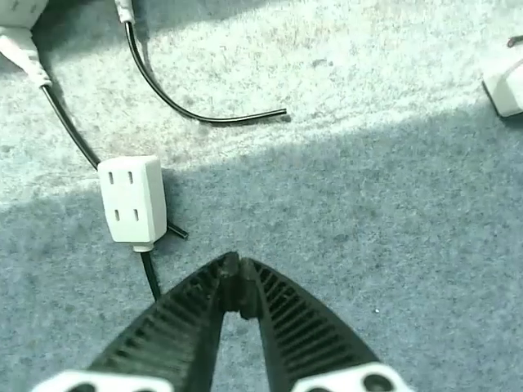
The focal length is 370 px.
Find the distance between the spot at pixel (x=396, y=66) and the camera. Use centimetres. The camera is 22.3 centimetres from the spot at pixel (x=396, y=66).
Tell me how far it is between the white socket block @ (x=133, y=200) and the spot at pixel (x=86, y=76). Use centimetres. Straight line: 8.9 centimetres.
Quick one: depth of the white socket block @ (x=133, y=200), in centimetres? Close to 21.5 centimetres.
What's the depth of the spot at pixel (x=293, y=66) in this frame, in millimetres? About 227 millimetres.
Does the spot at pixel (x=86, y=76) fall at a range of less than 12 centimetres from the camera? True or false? false
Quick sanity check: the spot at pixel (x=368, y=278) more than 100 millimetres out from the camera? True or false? true
